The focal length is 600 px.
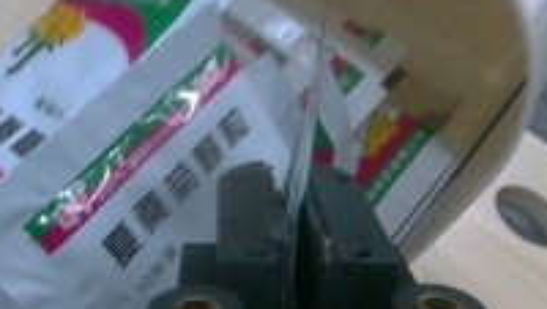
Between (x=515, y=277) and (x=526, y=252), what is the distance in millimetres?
24

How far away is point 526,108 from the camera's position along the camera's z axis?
13.2cm

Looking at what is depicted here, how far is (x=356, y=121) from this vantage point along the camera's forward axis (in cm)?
18.5

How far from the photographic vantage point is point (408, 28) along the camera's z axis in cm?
21.8

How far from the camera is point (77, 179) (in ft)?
0.36

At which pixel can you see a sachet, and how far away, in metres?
[170, 181], 0.123 metres

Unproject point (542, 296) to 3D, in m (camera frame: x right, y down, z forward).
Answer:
(0.154, 0.082, 0.352)

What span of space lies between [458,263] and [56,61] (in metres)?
0.27

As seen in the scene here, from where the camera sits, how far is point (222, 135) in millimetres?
131

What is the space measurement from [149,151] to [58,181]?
20mm

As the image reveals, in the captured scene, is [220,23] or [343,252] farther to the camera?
[220,23]

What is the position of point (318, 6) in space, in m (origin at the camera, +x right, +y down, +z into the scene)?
(0.015, -0.051, 0.210)

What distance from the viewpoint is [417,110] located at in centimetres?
21.3

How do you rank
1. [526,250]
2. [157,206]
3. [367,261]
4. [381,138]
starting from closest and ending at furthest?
[367,261] < [157,206] < [381,138] < [526,250]

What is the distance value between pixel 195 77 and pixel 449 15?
0.406 ft

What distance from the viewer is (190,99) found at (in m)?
0.13

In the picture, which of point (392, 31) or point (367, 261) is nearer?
point (367, 261)

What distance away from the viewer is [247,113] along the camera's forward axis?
0.13 meters
